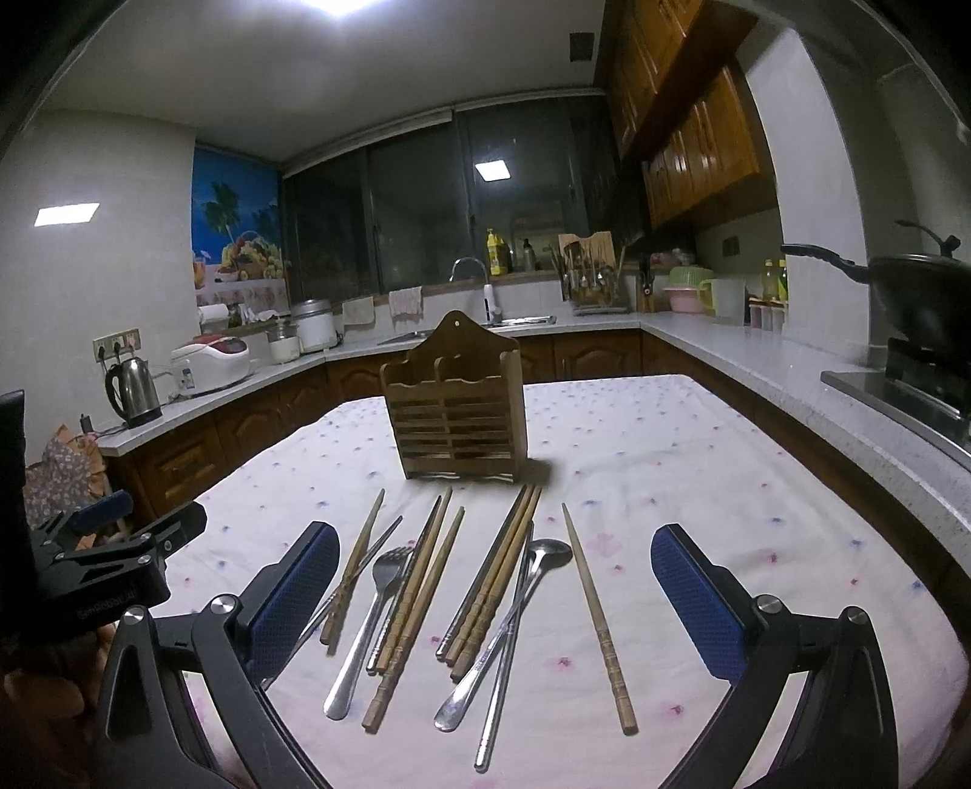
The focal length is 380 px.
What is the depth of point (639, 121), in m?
1.151
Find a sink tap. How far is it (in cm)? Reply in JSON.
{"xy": [493, 316], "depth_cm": 188.3}
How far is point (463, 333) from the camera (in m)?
0.430
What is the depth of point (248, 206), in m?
1.744
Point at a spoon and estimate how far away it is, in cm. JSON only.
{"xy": [551, 555], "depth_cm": 27.6}
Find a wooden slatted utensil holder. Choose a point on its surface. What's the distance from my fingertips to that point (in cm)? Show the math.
Where the fingertips would meet: pixel (496, 519), depth ~ 12.9 cm
Wooden slatted utensil holder: pixel (456, 409), depth ~ 39.3 cm
Ahead = object depth - fingertip depth = 39.3 - 12.9 = 26.4 cm
Right of the fingertips ~ -4.0 cm
Down from the fingertips ~ -4.4 cm
Straight-line distance = sqrt(ahead**2 + right**2 + down**2) = sqrt(26.4**2 + (-4.0)**2 + (-4.4)**2) = 27.1 cm
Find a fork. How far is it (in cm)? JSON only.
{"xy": [389, 565], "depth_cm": 28.3}
